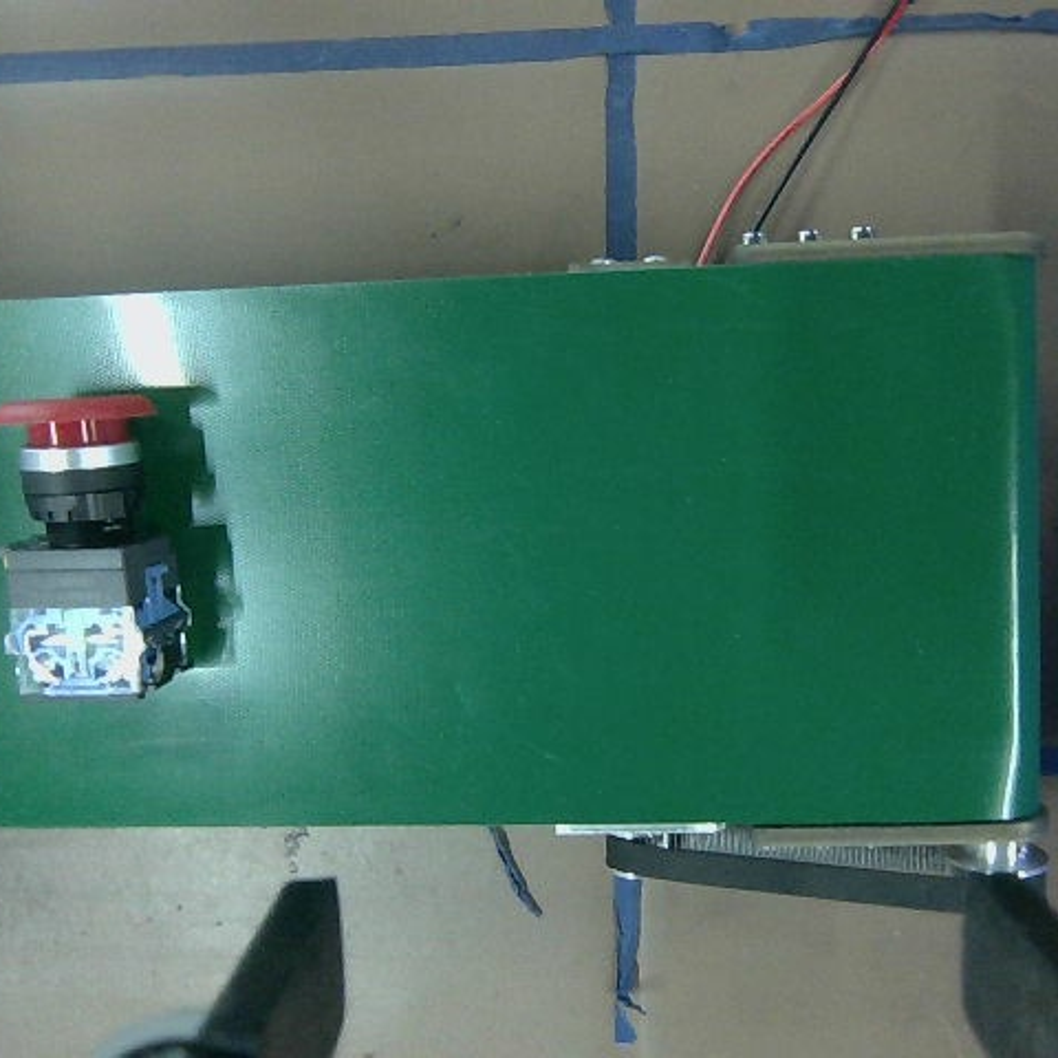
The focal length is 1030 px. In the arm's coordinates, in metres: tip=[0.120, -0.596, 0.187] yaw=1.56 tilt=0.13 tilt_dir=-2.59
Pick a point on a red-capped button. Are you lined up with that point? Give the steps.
Red-capped button: pixel (69, 419)
Spot straight below the gripper: (646, 736)
Error right in the picture ≈ -0.151 m
Error up in the picture ≈ 0.088 m
Picture right, in the arm's axes = (cos(yaw), sin(yaw)) = (cos(1.56), sin(1.56)) = (0.011, 1.000)
Picture up, in the arm's axes = (-sin(yaw), cos(yaw)) = (-1.000, 0.011)
Move = error right × picture right + error up × picture up = -0.151 × (0.011, 1.000) + 0.088 × (-1.000, 0.011) = (-0.090, -0.150) m
Goal = tip + move = (0.120, -0.596) + (-0.090, -0.150) = (0.030, -0.746) m
Length of the move = √((-0.090)² + (-0.150)²) = 0.175 m
Lined up (within 0.02 m)? 0.175 ≥ 0.02, so no
